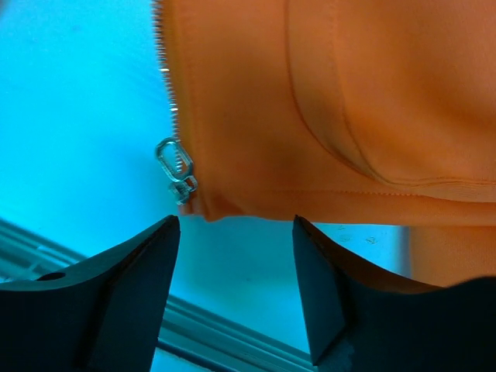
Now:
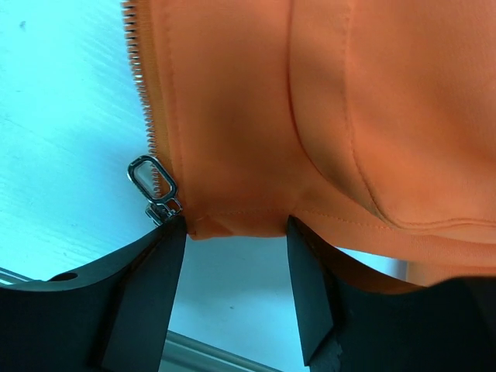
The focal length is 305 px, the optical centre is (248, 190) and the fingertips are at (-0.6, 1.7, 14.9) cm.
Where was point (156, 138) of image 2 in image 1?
[178, 124]
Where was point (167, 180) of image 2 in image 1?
[185, 160]
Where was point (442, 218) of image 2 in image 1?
[431, 176]
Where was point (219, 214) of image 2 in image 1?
[233, 191]
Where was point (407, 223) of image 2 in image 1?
[396, 179]
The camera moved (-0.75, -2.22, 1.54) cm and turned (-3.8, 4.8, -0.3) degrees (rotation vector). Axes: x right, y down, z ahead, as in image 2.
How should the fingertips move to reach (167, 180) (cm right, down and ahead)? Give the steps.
In image 1: (185, 160)
Lens distortion: small
Corrected for the turn = (185, 160) rotated by (3.8, -4.8, 0.3) degrees = (157, 138)
Parallax in y = 138 - 180 = -42 px
Pixels from centre = 138 - 190 = -52 px
Depth = (focal length * move down - pixels from centre * move ahead) / parallax = (305 * (-2.22) - (-52) * 1.54) / (-42) = (-677.1 - (-80.08)) / (-42) = -597.02 / (-42) = 14.2 cm
Right of the camera = (x - centre x) * depth / focal length = (167 - 248) * 14.2 / 305 = -3.8 cm
Down from the camera = (y - centre y) * depth / focal length = (180 - 190) * 14.2 / 305 = -0.5 cm
Offset = (right, down, depth) - fingertips = (-3.8, -0.5, 14.2) - (-0.6, 1.7, 14.9) = (-3.2, -2.2, -0.7) cm
Between the fingers? no
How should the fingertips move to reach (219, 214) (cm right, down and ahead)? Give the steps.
In image 1: (233, 191)
Lens distortion: small
Corrected for the turn = (233, 191) rotated by (3.8, -4.8, 0.3) degrees = (207, 171)
Parallax in y = 171 - 214 = -43 px
Pixels from centre = 171 - 190 = -19 px
Depth = (focal length * move down - pixels from centre * move ahead) / parallax = (305 * (-2.22) - (-19) * 1.54) / (-43) = (-677.1 - (-29.26)) / (-43) = -647.84 / (-43) = 15.1 cm
Right of the camera = (x - centre x) * depth / focal length = (219 - 248) * 15.1 / 305 = -1.4 cm
Down from the camera = (y - centre y) * depth / focal length = (214 - 190) * 15.1 / 305 = 1.2 cm
Offset = (right, down, depth) - fingertips = (-1.4, 1.2, 15.1) - (-0.6, 1.7, 14.9) = (-0.8, -0.5, 0.2) cm
Between the fingers? yes
